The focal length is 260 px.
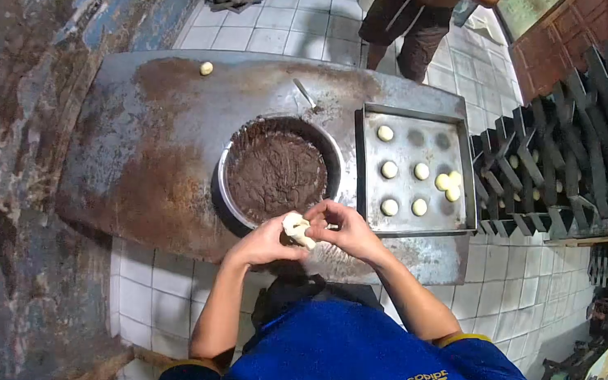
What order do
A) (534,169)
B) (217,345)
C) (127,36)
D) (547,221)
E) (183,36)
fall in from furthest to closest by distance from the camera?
1. (183,36)
2. (127,36)
3. (547,221)
4. (534,169)
5. (217,345)

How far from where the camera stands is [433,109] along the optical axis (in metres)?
0.888

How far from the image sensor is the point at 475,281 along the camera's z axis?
5.077 feet

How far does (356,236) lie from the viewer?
1.402ft

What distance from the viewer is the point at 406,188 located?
835 mm

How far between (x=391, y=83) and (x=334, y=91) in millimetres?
249

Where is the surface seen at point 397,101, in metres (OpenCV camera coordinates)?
(0.355, -0.339, 0.892)

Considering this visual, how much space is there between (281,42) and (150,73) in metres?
1.240

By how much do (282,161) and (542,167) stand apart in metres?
0.951

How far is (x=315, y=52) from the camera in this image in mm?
1818

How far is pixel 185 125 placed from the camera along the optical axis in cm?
82.4

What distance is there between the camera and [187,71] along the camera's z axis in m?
0.887

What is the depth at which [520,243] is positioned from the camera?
5.284 feet

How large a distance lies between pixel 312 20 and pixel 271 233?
6.919 feet

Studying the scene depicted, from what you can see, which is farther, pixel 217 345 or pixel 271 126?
pixel 271 126

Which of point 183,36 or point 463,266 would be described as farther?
point 183,36

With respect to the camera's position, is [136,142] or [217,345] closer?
[217,345]

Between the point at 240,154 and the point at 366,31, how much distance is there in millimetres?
1006

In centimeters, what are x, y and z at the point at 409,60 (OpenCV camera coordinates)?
(54.2, -67.0, 111.7)

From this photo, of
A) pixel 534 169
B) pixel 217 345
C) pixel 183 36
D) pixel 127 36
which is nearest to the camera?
pixel 217 345

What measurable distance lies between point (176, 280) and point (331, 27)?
226.2cm

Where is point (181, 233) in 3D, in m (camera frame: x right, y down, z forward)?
(-0.402, 0.145, 0.761)

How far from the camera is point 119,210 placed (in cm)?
74.3
